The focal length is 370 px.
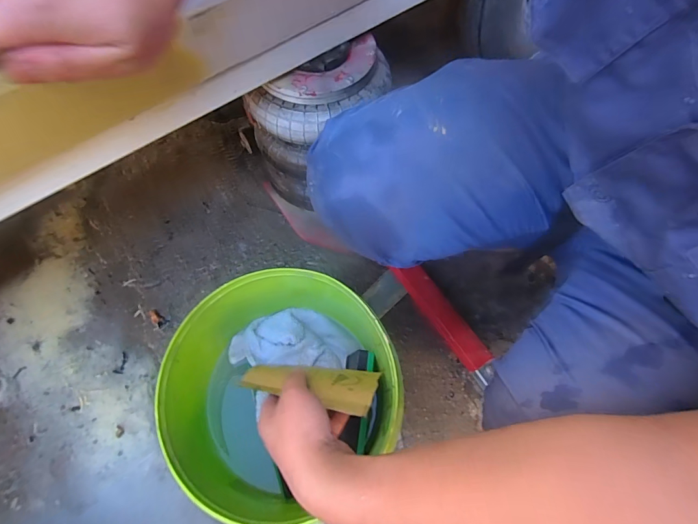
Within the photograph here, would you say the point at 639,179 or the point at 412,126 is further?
the point at 412,126

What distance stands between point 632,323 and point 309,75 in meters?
0.470

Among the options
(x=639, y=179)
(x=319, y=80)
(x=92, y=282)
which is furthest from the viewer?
(x=92, y=282)

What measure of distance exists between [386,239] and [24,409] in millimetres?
672

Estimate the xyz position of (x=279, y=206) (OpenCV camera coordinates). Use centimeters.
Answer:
(-14.1, -11.3, 74.7)

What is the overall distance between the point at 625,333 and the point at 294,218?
0.573m

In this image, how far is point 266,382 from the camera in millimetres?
391

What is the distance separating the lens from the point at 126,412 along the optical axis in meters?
0.618

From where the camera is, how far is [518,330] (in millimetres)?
664

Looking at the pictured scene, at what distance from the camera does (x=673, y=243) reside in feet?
0.743

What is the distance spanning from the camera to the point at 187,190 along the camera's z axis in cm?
77.7

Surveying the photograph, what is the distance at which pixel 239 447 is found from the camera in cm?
68.4

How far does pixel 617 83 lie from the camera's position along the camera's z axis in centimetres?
21.9

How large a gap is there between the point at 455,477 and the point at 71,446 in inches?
25.36

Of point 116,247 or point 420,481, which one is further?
point 116,247

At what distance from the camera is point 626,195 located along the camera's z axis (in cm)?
25.3

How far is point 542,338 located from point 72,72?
16.61 inches

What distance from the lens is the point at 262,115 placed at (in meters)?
0.531

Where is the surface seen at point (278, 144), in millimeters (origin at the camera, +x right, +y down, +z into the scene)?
(-114, -190, 594)

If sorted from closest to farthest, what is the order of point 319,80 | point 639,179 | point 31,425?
point 639,179, point 319,80, point 31,425

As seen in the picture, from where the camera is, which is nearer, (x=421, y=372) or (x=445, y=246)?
(x=445, y=246)

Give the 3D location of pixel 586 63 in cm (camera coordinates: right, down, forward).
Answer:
(14.2, -11.9, 22.1)

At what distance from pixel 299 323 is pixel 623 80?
0.431 meters
